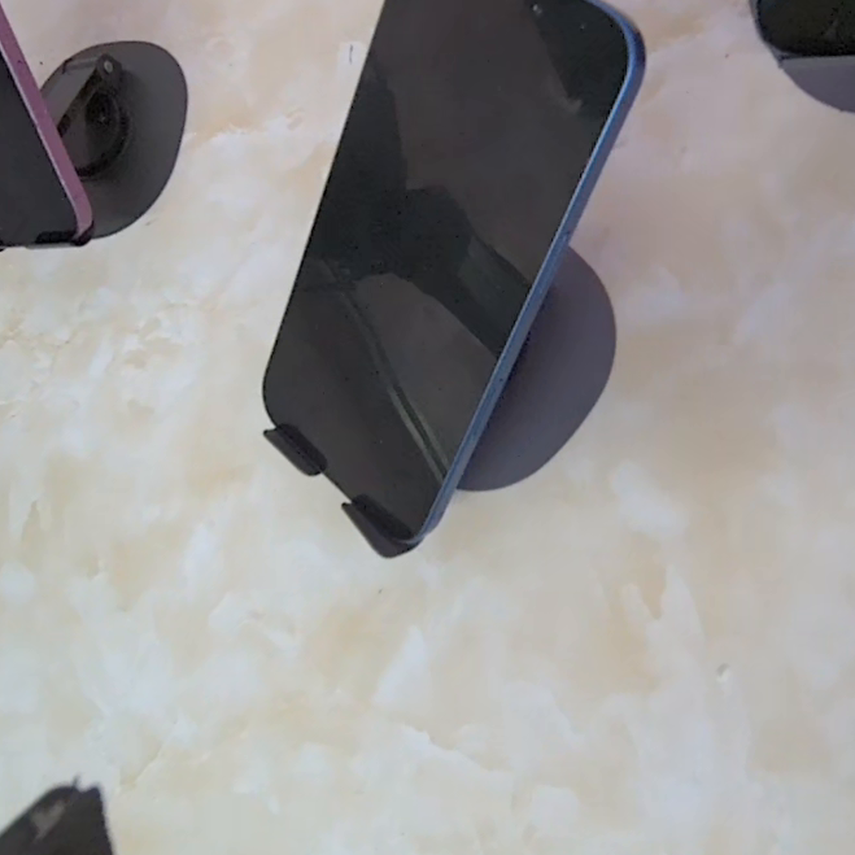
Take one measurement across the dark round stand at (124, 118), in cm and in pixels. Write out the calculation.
Real span: about 6.6 cm
Edge pixels: (100, 45), (153, 204)
Apparent span = sqrt((153 - 100)^2 + (204 - 45)^2) = 168 px
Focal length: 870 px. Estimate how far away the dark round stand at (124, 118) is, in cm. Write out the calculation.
Distance = focal length * real span / apparent span = 870 * 6.6 / 168 = 34.2 cm
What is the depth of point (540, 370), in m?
0.275
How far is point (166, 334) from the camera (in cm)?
32.3
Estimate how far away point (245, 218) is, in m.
0.325
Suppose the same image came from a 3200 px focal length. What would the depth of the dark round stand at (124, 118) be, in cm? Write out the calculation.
Distance = focal length * real span / apparent span = 3200 * 6.6 / 168 = 125.7 cm
